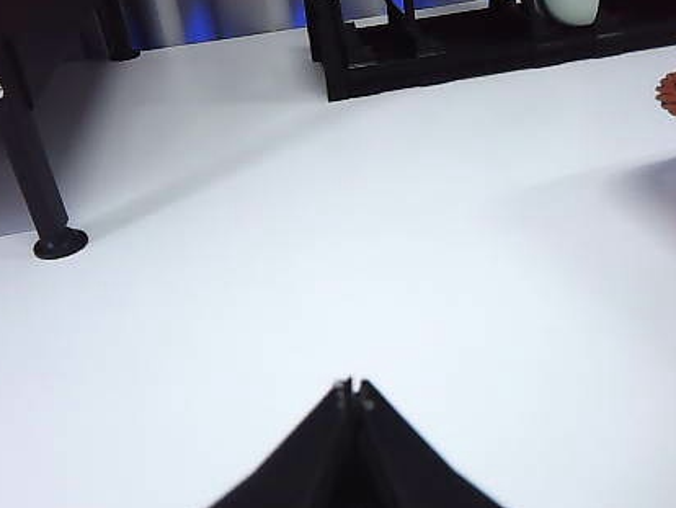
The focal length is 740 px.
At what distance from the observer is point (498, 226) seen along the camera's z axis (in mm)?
387

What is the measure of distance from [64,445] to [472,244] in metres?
0.210

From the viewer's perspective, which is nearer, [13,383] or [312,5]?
[13,383]

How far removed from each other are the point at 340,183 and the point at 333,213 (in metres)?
0.036

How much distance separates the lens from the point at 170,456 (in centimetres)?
27.8

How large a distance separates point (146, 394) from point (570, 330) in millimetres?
179

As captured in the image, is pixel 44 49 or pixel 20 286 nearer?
pixel 20 286

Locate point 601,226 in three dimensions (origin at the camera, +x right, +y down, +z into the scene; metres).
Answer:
(0.134, -0.014, 0.376)

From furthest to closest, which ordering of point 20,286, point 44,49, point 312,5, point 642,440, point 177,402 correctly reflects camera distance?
point 312,5
point 44,49
point 20,286
point 177,402
point 642,440

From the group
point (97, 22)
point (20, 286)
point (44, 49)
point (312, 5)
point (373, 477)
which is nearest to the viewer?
point (373, 477)

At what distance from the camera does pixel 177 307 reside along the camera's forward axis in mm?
358

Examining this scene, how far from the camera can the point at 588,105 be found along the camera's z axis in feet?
1.657

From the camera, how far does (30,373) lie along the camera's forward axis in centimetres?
32.9

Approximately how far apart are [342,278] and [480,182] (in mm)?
118

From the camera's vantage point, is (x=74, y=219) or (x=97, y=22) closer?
(x=74, y=219)

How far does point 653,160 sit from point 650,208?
0.055 meters

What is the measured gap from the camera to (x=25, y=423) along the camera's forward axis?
302mm

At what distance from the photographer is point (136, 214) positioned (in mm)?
444

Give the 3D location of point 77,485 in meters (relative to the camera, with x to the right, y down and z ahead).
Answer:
(-0.094, 0.084, 0.271)

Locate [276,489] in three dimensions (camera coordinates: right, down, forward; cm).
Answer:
(-0.7, 2.9, 9.1)

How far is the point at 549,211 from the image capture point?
39.4cm

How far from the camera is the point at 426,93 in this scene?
55.5cm

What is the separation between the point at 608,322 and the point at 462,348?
2.47 inches
